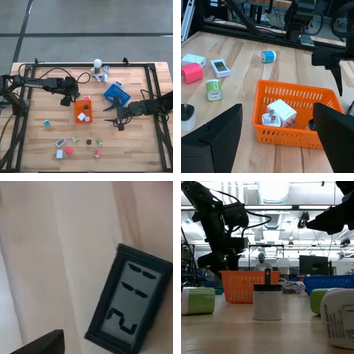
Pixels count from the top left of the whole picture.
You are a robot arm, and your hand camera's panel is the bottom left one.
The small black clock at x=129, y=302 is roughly 3.4cm across.
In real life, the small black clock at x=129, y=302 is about 6.0cm long.
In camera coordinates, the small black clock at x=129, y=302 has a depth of 14.1cm.
